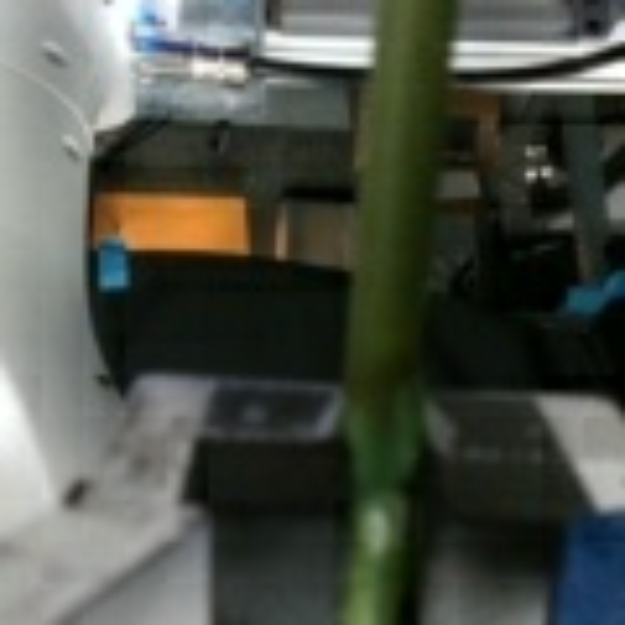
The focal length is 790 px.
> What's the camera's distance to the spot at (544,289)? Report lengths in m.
It's about 1.760 m away.
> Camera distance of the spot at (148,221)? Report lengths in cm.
It's roughly 212.9 cm from the lens.
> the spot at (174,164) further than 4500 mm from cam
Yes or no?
no
